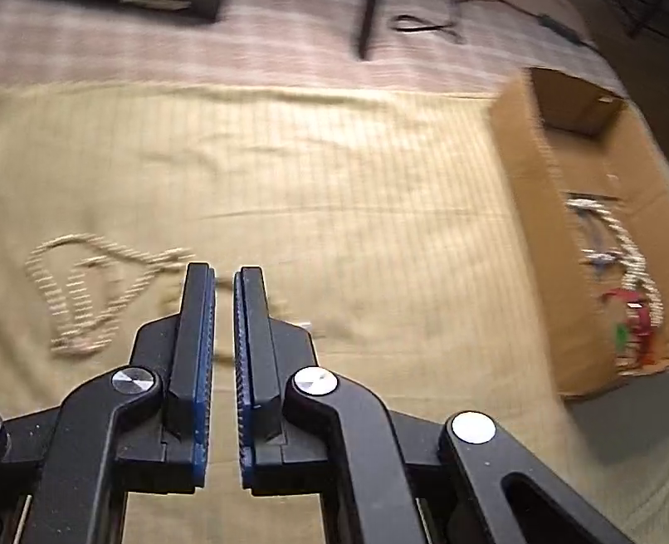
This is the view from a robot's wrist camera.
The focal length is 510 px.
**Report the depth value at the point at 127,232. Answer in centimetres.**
Approximately 27.0 centimetres.

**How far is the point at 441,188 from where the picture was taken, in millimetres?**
The point at 441,188 sits about 375 millimetres away.

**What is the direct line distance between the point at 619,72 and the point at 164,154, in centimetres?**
About 162.7 centimetres, straight-line.

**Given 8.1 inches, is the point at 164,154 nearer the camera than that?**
No

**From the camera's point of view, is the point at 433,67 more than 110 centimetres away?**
No

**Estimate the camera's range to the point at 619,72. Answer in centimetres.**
Its depth is about 141.1 centimetres.

